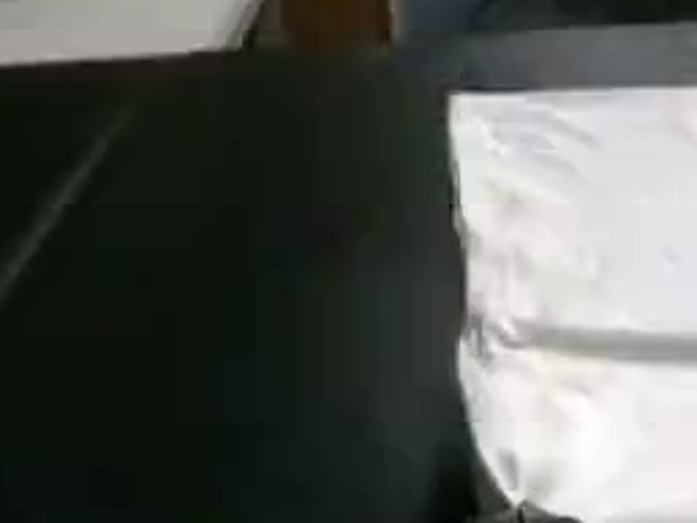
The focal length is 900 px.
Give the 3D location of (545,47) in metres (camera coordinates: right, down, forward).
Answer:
(0.138, -0.147, 0.616)

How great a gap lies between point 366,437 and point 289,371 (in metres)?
0.049

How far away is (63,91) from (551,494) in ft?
1.635

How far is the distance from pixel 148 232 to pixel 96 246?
0.95 inches

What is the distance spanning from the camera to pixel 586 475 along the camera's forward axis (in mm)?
239

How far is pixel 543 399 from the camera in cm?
27.6

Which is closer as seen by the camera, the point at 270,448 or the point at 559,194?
the point at 270,448

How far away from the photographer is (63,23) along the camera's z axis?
2.674 feet

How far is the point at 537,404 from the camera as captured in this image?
274 millimetres

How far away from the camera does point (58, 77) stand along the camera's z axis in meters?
0.662

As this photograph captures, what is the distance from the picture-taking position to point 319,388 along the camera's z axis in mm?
331

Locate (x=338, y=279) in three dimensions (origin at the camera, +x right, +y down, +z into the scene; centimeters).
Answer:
(-0.3, 0.8, 39.2)

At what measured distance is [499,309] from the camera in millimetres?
332

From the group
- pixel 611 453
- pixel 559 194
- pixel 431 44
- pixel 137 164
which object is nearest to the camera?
pixel 611 453

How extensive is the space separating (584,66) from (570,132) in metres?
0.118

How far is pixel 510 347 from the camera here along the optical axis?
1.021 ft

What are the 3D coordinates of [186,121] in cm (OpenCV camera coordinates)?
(-9.5, -8.4, 56.8)

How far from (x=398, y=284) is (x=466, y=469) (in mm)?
116

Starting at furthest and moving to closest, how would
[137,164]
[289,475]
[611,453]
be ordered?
1. [137,164]
2. [289,475]
3. [611,453]

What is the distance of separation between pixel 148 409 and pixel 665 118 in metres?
0.321

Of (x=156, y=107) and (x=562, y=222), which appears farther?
(x=156, y=107)

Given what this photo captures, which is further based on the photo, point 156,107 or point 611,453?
point 156,107

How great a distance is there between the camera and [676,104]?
0.500m
